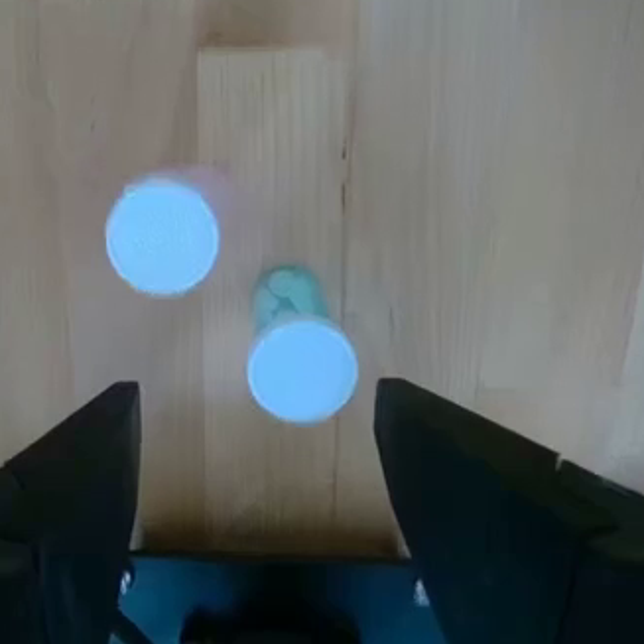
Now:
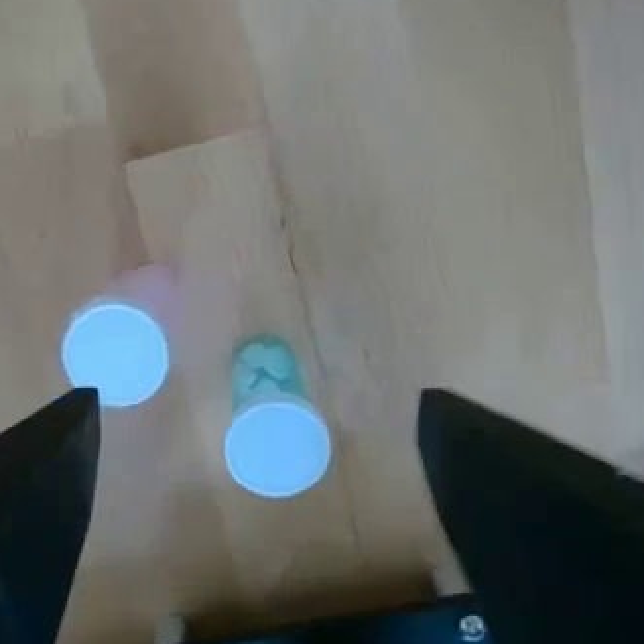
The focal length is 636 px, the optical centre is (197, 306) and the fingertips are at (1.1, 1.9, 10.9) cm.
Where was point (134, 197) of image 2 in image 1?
[199, 90]
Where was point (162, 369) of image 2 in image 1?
[208, 264]
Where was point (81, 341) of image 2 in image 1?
[132, 217]
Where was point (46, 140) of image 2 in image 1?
[121, 4]
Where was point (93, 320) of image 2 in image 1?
[150, 197]
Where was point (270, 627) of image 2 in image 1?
[230, 552]
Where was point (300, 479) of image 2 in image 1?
[318, 408]
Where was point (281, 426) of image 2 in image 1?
[313, 350]
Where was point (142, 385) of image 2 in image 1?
[184, 276]
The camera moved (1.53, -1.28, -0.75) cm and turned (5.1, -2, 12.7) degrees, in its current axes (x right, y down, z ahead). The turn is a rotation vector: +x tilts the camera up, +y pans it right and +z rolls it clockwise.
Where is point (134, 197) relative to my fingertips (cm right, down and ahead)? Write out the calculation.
Same point in image 1: (199, 90)
Lens distortion: small
With the camera's turn undone = (199, 90) rotated by (-5.1, 2, -12.7) degrees = (181, 153)
Shift in x = 181 − 134 = 47 px
Pixels from centre = 181 − 197 = -16 px
Depth = (focal length × move right − pixels from centre × move ahead) ÷ shift = (636 × 1.53 − (-16) × (-0.75)) ÷ 47 = (973.08 − 12) ÷ 47 = 961.08 ÷ 47 = 20.4 cm
Right of the camera = (x − centre x) × depth ÷ focal length = (134 − 197) × 20.4 ÷ 636 = -2.0 cm
Down from the camera = (y − centre y) × depth ÷ focal length = (197 − 306) × 20.4 ÷ 636 = -3.5 cm
From the fingertips = (right, down, depth) − fingertips = (-2.0, -3.5, 20.4) − (1.1, 1.9, 10.9) = (-3.1, -5.4, 9.5) cm
Between the fingers? no
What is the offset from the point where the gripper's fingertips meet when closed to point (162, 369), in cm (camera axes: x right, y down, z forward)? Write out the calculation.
Same point in image 1: (208, 264)
Lens distortion: small
With the camera's turn undone = (208, 264) rotated by (-5.1, 2, -12.7) degrees = (227, 316)
Shift in x = 227 − 162 = 65 px
Pixels from centre = 227 − 197 = 30 px
Depth = (focal length × move right − pixels from centre × move ahead) ÷ shift = (636 × 1.53 − 30 × (-0.75)) ÷ 65 = (973.08 − (-22.5)) ÷ 65 = 995.58 ÷ 65 = 15.3 cm
Right of the camera = (x − centre x) × depth ÷ focal length = (162 − 197) × 15.3 ÷ 636 = -0.8 cm
Down from the camera = (y − centre y) × depth ÷ focal length = (369 − 306) × 15.3 ÷ 636 = 1.5 cm
From the fingertips = (right, down, depth) − fingertips = (-0.8, 1.5, 15.3) − (1.1, 1.9, 10.9) = (-1.9, -0.4, 4.4) cm
Between the fingers? no
